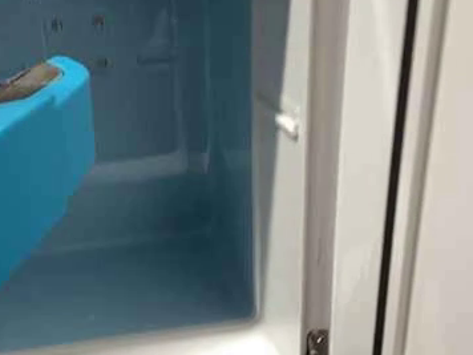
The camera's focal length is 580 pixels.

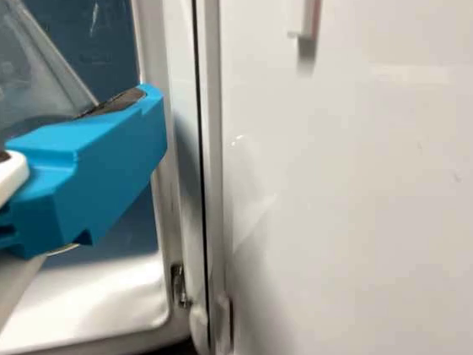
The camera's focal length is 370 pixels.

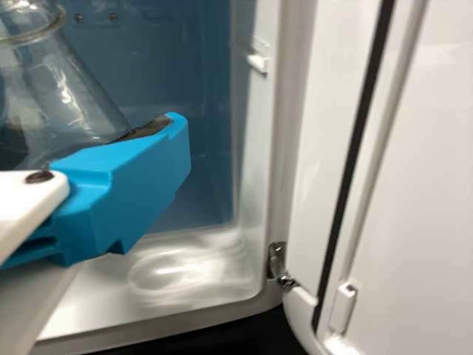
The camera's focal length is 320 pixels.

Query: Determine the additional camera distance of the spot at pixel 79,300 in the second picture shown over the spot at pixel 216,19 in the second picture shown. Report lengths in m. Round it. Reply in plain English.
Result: By about 0.11 metres.
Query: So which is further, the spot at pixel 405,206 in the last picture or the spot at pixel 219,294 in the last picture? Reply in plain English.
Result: The spot at pixel 219,294 in the last picture lies farther out.
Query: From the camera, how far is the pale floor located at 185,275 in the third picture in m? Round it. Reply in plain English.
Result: Depth: 0.22 metres.
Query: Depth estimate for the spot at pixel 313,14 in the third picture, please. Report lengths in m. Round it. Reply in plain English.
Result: Depth: 0.12 metres.
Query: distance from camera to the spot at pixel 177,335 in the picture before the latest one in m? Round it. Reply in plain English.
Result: About 0.27 metres from the camera.
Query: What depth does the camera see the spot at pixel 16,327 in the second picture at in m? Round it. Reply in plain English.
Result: Roughly 0.25 metres.
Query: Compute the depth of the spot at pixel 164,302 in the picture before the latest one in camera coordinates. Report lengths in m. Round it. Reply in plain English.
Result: Roughly 0.27 metres.
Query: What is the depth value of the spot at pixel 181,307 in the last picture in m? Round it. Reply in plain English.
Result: That's 0.21 metres.
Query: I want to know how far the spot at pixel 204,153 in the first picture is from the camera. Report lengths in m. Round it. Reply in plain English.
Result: It's about 0.41 metres away.
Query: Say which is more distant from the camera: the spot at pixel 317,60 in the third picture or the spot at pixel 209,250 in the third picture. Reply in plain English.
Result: The spot at pixel 209,250 in the third picture.
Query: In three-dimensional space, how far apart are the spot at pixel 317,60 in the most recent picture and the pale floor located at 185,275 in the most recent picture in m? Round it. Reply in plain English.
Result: My estimate is 0.16 metres.
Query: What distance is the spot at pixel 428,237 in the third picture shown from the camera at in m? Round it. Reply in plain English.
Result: 0.11 metres or so.
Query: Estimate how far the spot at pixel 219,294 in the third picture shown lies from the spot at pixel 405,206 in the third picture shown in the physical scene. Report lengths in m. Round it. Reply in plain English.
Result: Best guess: 0.14 metres.
